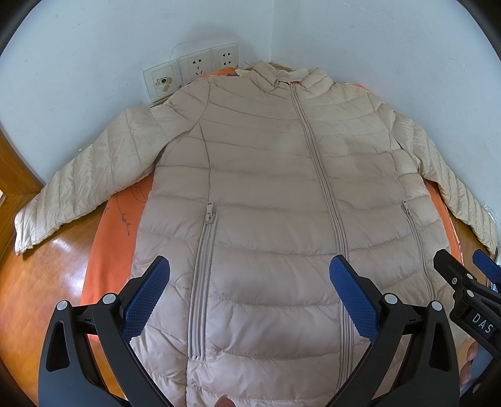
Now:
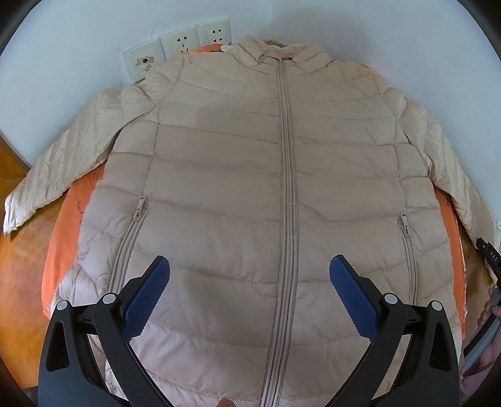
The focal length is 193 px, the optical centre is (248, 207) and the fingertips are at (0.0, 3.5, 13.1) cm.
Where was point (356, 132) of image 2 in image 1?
[362, 145]
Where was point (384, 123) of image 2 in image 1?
[381, 136]
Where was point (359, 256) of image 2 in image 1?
[382, 231]
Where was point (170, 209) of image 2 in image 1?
[243, 211]
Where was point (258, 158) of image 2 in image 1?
[299, 169]
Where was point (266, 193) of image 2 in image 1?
[313, 193]
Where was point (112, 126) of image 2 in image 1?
[156, 141]
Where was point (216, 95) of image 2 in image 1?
[248, 117]
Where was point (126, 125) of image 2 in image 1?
[171, 141]
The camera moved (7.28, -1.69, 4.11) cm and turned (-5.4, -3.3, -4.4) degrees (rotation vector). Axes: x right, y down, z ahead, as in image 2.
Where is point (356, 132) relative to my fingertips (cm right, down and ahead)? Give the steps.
In image 1: (362, 145)
Lens distortion: too large to triangulate
Depth by eye ~ 19.8 cm
Right of the camera ~ 13.4 cm
Down from the camera ~ -9.2 cm
From the fingertips = (right, down, depth) - fingertips = (13.4, -9.2, 19.8) - (0.0, 3.5, 13.1) = (13.4, -12.7, 6.7) cm
Between the fingers? no
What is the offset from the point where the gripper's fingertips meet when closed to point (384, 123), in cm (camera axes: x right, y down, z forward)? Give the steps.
In image 1: (381, 136)
Lens distortion: too large to triangulate
Depth by eye ~ 20.2 cm
Right of the camera ~ 19.1 cm
Down from the camera ~ -11.7 cm
From the fingertips = (right, down, depth) - fingertips = (19.1, -11.7, 20.2) - (0.0, 3.5, 13.1) = (19.1, -15.2, 7.1) cm
Between the fingers? no
